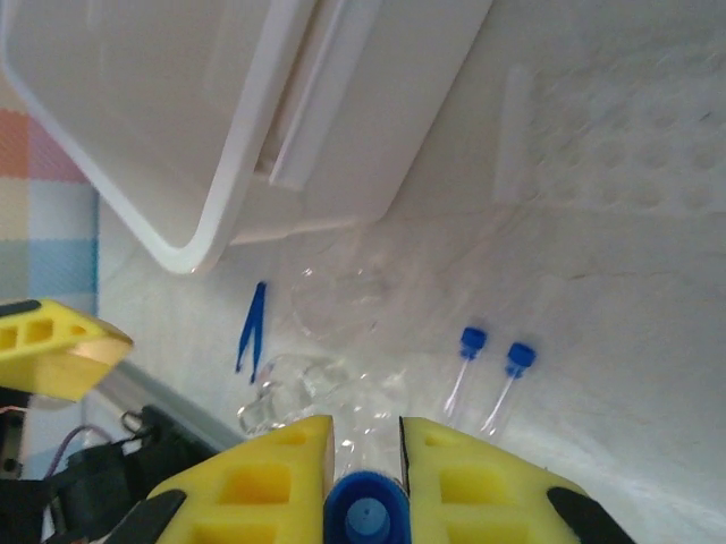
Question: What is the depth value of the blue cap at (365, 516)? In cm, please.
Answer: Maybe 7.3 cm.

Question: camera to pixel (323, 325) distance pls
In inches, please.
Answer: I'd estimate 15.5 in.

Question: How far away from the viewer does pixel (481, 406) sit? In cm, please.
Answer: Depth: 30.7 cm.

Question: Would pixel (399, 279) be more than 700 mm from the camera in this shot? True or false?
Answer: False

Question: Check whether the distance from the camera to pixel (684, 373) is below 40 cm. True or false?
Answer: True

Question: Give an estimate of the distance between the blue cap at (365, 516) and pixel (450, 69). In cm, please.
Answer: Looks like 27.8 cm.

